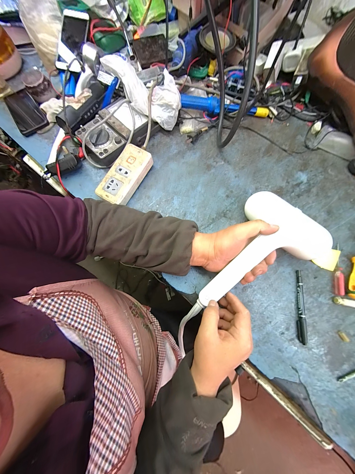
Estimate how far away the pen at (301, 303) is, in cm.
31.8
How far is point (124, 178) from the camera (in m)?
0.359
